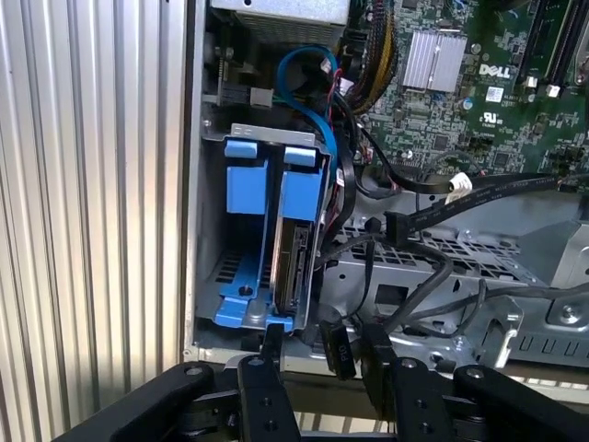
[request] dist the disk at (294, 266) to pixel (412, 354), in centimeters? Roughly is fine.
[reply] 11
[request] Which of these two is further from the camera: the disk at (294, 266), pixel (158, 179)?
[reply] pixel (158, 179)
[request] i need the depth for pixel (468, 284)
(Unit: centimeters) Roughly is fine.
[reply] 28
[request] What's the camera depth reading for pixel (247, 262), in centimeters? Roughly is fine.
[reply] 30
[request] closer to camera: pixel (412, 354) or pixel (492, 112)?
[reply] pixel (412, 354)
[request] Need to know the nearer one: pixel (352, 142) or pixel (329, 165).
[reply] pixel (329, 165)
